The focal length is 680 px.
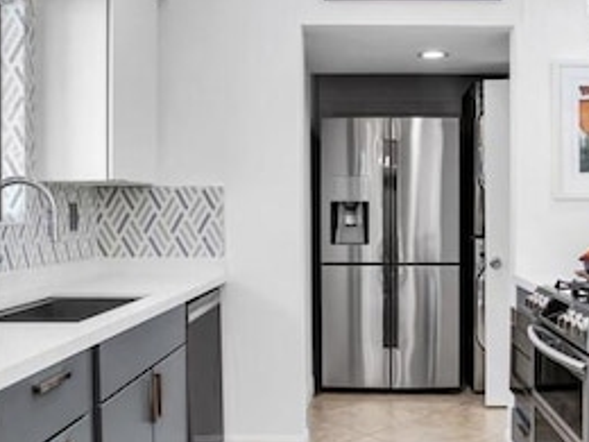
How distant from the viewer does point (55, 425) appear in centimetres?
167

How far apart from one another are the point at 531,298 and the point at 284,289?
1.23 meters

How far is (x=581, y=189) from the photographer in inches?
121

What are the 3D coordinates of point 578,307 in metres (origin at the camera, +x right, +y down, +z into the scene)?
(0.87, 0.26, 1.96)

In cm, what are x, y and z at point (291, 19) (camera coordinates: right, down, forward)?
(0, -99, 333)

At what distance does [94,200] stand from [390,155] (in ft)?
6.02

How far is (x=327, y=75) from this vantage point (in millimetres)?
4913

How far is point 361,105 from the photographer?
492 centimetres

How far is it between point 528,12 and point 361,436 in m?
2.34

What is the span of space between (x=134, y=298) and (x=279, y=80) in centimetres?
134

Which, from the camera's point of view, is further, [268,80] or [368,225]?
[368,225]

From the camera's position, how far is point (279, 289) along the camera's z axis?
3.37 m

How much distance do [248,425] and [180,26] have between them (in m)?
2.00

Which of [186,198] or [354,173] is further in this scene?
[354,173]

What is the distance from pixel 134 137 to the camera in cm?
307

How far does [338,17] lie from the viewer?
332cm

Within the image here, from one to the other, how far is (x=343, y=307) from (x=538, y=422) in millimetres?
2056

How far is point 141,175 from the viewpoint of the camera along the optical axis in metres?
3.16

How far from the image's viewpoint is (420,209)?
14.1ft

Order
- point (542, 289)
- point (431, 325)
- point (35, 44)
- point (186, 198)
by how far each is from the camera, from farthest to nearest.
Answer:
1. point (431, 325)
2. point (186, 198)
3. point (35, 44)
4. point (542, 289)

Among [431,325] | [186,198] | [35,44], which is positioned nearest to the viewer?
[35,44]

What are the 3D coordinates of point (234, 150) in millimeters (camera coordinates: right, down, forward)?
(-280, -347, 3382)

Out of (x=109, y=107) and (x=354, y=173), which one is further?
(x=354, y=173)
